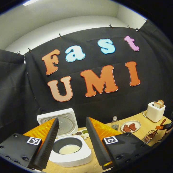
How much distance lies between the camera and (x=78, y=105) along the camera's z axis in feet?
2.81

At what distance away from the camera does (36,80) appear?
907mm

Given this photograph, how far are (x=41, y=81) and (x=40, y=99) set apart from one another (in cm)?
29.6

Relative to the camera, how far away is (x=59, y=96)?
885 millimetres

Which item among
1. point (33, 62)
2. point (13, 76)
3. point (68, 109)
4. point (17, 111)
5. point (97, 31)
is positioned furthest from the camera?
point (33, 62)

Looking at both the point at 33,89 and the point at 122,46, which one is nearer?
the point at 122,46

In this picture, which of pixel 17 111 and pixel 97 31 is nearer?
pixel 17 111

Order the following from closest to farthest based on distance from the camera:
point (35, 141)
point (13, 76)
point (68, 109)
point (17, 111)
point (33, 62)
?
point (35, 141), point (68, 109), point (17, 111), point (13, 76), point (33, 62)

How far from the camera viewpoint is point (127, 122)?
653 mm

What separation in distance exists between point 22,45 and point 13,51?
10.18 inches

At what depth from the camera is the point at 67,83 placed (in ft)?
2.75

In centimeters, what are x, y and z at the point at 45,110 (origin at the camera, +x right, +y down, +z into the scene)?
(-57.7, 39.5, 94.4)

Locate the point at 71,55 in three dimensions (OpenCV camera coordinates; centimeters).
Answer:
(-16.3, -41.7, 81.6)

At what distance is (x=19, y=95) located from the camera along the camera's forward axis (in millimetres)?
635

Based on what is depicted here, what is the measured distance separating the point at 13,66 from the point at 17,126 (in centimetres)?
86.1

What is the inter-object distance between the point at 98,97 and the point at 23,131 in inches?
37.83

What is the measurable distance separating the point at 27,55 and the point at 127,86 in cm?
155.3

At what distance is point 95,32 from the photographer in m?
0.78

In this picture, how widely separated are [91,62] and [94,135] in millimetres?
800

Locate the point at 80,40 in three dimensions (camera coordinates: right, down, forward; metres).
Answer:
(-0.045, -0.661, 0.801)

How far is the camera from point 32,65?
90.1 centimetres

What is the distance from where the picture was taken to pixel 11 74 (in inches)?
22.86

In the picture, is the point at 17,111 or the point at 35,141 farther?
the point at 17,111
